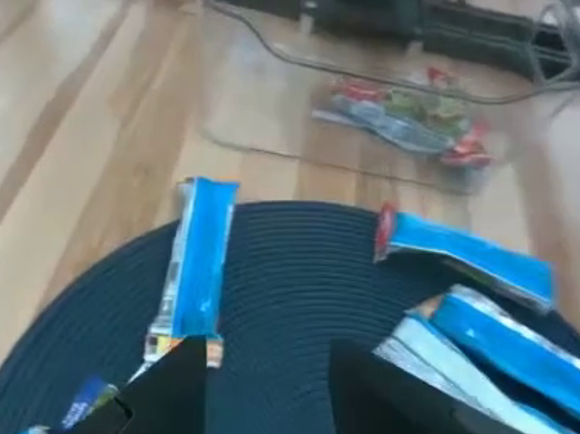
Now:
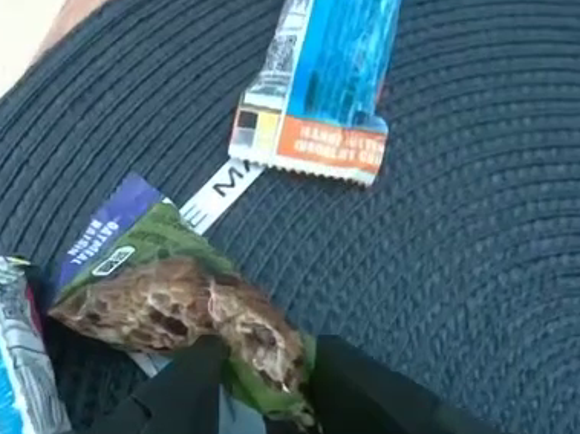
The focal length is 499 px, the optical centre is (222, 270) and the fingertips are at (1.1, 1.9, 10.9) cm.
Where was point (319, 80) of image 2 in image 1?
[185, 319]
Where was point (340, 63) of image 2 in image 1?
[195, 311]
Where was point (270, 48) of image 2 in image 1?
[160, 305]
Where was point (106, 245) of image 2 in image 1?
[81, 415]
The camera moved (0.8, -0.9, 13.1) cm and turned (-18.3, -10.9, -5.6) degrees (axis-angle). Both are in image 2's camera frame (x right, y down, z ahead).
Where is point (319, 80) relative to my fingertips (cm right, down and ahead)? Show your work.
Same point in image 1: (185, 319)
Lens distortion: small
With the camera's turn undone = (185, 319) rotated by (18.3, 10.9, 5.6) degrees = (284, 158)
Parallax in y = 158 - 80 = 78 px
Pixels from centre = 158 - 270 = -112 px
Depth = (focal length · move down - pixels from centre · move ahead) / parallax = (499 · (-0.9) - (-112) · 13.1) / 78 = (-449.1 - (-1467.2)) / 78 = 1018.1 / 78 = 13.1 cm
Right of the camera = (x - centre x) · depth / focal length = (319 - 222) · 13.1 / 499 = 2.5 cm
Down from the camera = (y - centre y) · depth / focal length = (80 - 270) · 13.1 / 499 = -5.0 cm
Offset = (right, down, depth) - fingertips = (2.5, -5.0, 13.1) - (1.1, 1.9, 10.9) = (1.4, -6.9, 2.2) cm
Would closing now pinch that exact spot? no
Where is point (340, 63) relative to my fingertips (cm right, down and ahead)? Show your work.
Same point in image 1: (195, 311)
Lens distortion: small
With the camera's turn undone = (195, 311) rotated by (18.3, 10.9, 5.6) degrees = (296, 151)
Parallax in y = 151 - 63 = 88 px
Pixels from centre = 151 - 270 = -119 px
Depth = (focal length · move down - pixels from centre · move ahead) / parallax = (499 · (-0.9) - (-119) · 13.1) / 88 = (-449.1 - (-1558.9)) / 88 = 1109.8 / 88 = 12.6 cm
Right of the camera = (x - centre x) · depth / focal length = (340 - 222) · 12.6 / 499 = 3.0 cm
Down from the camera = (y - centre y) · depth / focal length = (63 - 270) · 12.6 / 499 = -5.2 cm
Offset = (right, down, depth) - fingertips = (3.0, -5.2, 12.6) - (1.1, 1.9, 10.9) = (1.9, -7.1, 1.7) cm
Would closing now pinch that exact spot? no
